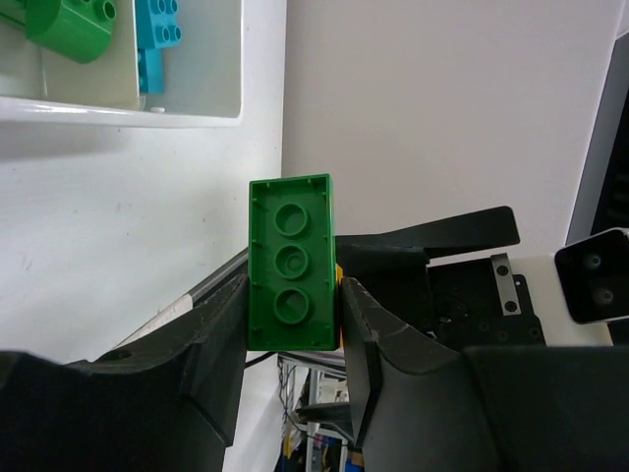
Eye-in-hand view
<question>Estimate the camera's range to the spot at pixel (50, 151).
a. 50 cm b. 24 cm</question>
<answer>b</answer>
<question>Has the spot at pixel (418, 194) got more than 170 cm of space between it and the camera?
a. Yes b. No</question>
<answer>b</answer>
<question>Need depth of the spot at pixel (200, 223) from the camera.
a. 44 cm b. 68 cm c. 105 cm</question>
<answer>a</answer>
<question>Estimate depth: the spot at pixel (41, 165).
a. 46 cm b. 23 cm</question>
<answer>b</answer>
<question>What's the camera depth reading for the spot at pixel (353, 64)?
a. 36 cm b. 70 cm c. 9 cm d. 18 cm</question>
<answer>b</answer>
